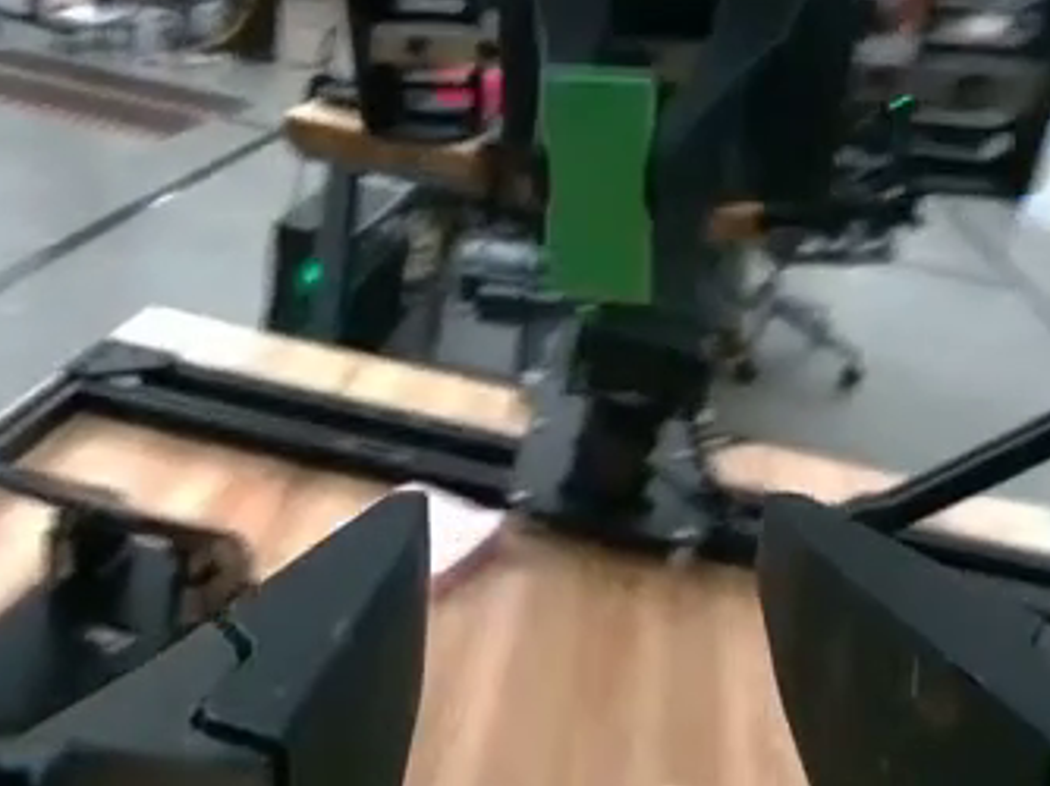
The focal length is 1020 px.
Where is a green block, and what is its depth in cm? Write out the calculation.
Location: (598, 177)
Edges: (548, 183), (646, 183)
Size in the image = 646 - 548 = 98 px
True size ≈ 1.9 cm
Depth = focal length * true size / size in the image = 1020 * 1.9 / 98 = 19.8 cm
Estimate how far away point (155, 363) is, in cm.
74.4
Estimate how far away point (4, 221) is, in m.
3.24
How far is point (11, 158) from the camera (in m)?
3.81
